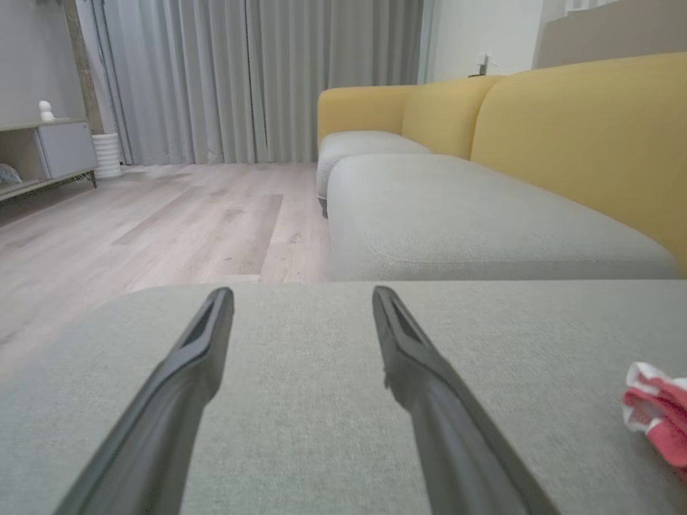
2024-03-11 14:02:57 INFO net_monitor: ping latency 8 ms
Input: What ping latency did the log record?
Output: It was 8 ms
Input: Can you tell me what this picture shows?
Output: A two-pronged gripper reaches over a grey cushioned surface in a living room, with a crumpled red and white item off to the right.
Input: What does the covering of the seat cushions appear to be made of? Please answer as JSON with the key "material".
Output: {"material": "fabric"}
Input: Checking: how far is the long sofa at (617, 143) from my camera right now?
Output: Around 842 mm.
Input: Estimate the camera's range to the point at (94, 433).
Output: Around 208 mm.
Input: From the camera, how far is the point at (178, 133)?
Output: Around 3386 mm.
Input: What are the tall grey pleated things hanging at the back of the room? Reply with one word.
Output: Curtains
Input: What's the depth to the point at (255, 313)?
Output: Around 350 mm.
